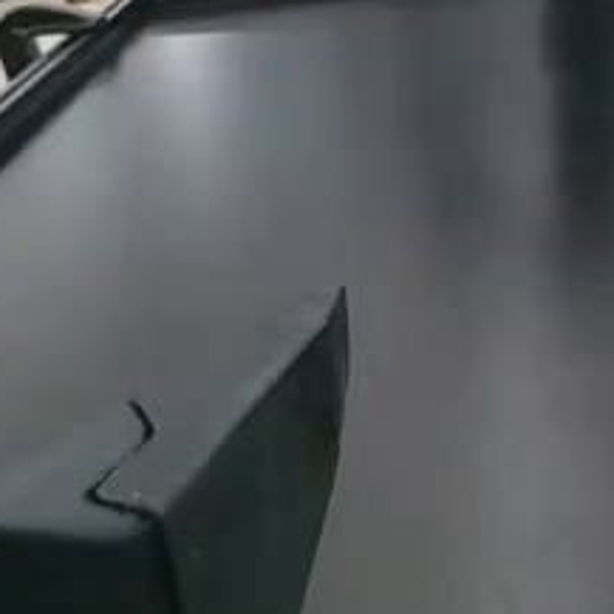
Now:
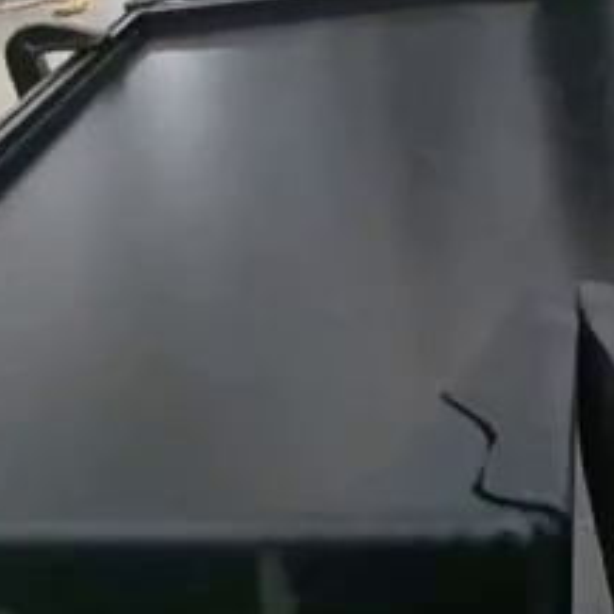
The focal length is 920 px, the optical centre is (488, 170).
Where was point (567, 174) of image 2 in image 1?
[587, 168]
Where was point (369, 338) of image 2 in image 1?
[371, 347]
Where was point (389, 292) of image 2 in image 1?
[393, 296]
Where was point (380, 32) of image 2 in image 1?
[389, 16]
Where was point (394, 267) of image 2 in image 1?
[400, 268]
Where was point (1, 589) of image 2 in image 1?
on the gripper
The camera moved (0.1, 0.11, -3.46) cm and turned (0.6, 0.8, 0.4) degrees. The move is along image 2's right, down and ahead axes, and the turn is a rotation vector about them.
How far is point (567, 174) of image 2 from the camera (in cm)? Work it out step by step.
In image 1: (587, 168)
Lens distortion: small
With the camera's turn undone = (587, 168) rotated by (-0.6, -0.8, -0.4) degrees = (574, 177)
Parallax in x = 574 - 567 = 7 px, too small to triangulate
Estimated depth ~ 48.0 cm
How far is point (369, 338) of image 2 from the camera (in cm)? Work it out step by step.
In image 1: (371, 347)
Lens distortion: small
With the camera's turn undone = (371, 347) rotated by (-0.6, -0.8, -0.4) degrees = (359, 358)
Parallax in y = 358 - 338 = 20 px
Pixels from centre = 358 - 170 = 188 px
Depth = (focal length * move down - pixels from centre * move ahead) / parallax = (920 * 0.11 - 188 * (-3.46)) / 20 = (101.2 - (-650.48)) / 20 = 751.68 / 20 = 37.6 cm
